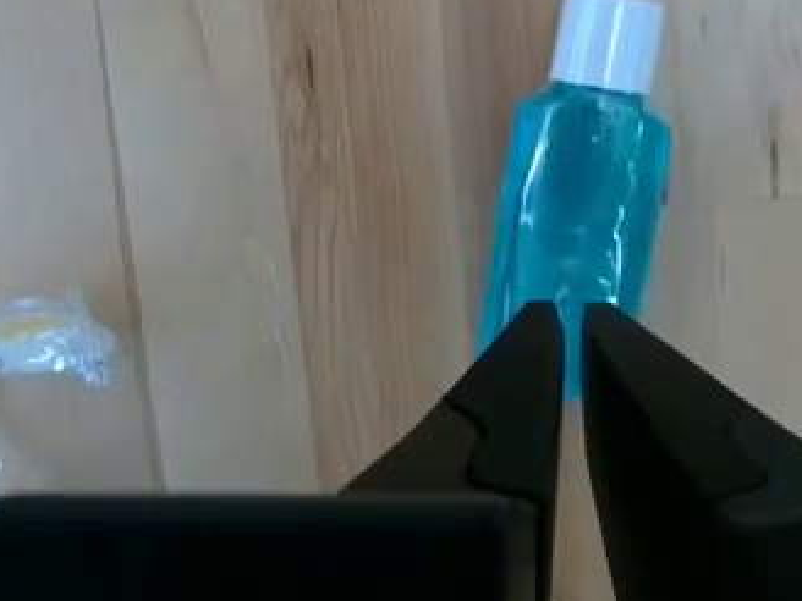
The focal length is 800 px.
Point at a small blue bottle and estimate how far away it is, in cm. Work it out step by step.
Pixel: (583, 186)
Opposite edges: (505, 178), (661, 209)
Span in pixels = sqrt((661 - 505)**2 + (209 - 178)**2) = 159 px
True span ~ 3.6 cm
Depth = focal length * true span / span in pixels = 800 * 3.6 / 159 = 18.1 cm
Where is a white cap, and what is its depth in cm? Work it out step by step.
Pixel: (610, 23)
Opposite edges: (558, 32), (656, 49)
Span in pixels = sqrt((656 - 558)**2 + (49 - 32)**2) = 99 px
True span ~ 2.2 cm
Depth = focal length * true span / span in pixels = 800 * 2.2 / 99 = 17.8 cm
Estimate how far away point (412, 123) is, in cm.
19.6
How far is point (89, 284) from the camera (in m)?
0.211
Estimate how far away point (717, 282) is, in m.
0.192
